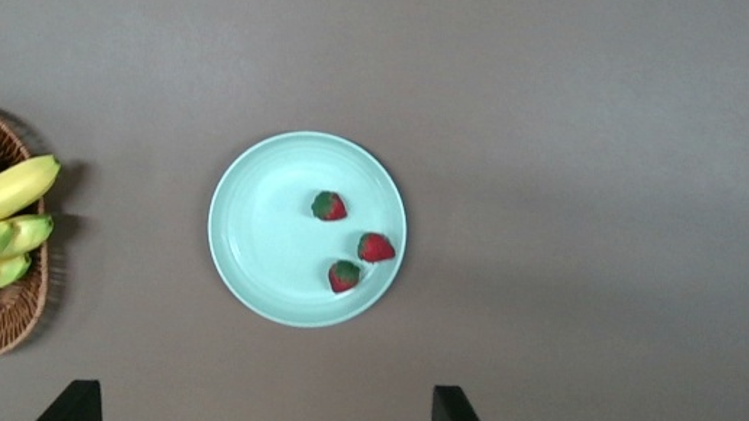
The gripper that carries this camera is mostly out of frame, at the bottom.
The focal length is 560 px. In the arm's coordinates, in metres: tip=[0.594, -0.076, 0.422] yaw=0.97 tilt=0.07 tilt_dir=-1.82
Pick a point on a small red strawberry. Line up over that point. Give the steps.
Small red strawberry: at (374, 249)
Going straight down, the gripper lands at: (319, 220)
Error right in the image ≈ 0.055 m
Error up in the image ≈ -0.025 m
Image right, in the arm's axes = (cos(yaw), sin(yaw)) = (cos(0.97), sin(0.97)) = (0.565, 0.825)
Image up, in the arm's axes = (-sin(yaw), cos(yaw)) = (-0.825, 0.565)
Move = error right * image right + error up * image up = 0.055 * (0.565, 0.825) + (-0.025) * (-0.825, 0.565) = (0.052, 0.031) m
Target = tip + move = (0.594, -0.076) + (0.052, 0.031) = (0.646, -0.045) m
Length of the move = sqrt(0.052^2 + 0.031^2) = 0.061 m
Lined up already (within 0.02 m)? 0.061 >= 0.02, so no
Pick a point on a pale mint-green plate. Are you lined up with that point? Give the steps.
Pale mint-green plate: at (274, 251)
Going straight down, the gripper lands at: (319, 220)
Error right in the image ≈ -0.048 m
Error up in the image ≈ -0.031 m
Image right, in the arm's axes = (cos(yaw), sin(yaw)) = (cos(0.97), sin(0.97)) = (0.565, 0.825)
Image up, in the arm's axes = (-sin(yaw), cos(yaw)) = (-0.825, 0.565)
Move = error right * image right + error up * image up = -0.048 * (0.565, 0.825) + (-0.031) * (-0.825, 0.565) = (-0.002, -0.057) m
Target = tip + move = (0.594, -0.076) + (-0.002, -0.057) = (0.592, -0.133) m
Length of the move = sqrt((-0.002)^2 + (-0.057)^2) = 0.057 m
Lined up (within 0.02 m)? 0.057 >= 0.02, so no
